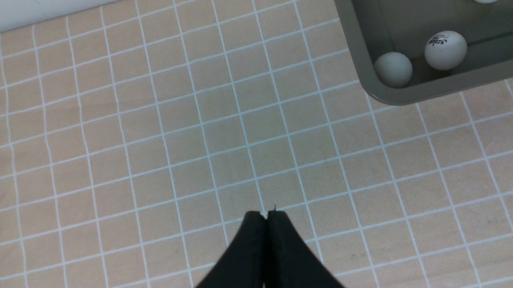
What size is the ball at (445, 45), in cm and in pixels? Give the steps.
Physical size ≈ 3.9 cm
Opposite edges: (445, 31), (445, 70)
Size in the image = 70 - 31 = 39 px
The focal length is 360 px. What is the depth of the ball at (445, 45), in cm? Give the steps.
Depth = focal length * physical size / size in the image = 360 * 3.9 / 39 = 36.0 cm
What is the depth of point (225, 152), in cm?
41.7
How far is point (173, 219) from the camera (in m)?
0.411
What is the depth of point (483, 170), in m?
0.376
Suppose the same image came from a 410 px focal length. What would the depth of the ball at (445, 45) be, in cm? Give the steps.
Depth = focal length * physical size / size in the image = 410 * 3.9 / 39 = 41.0 cm
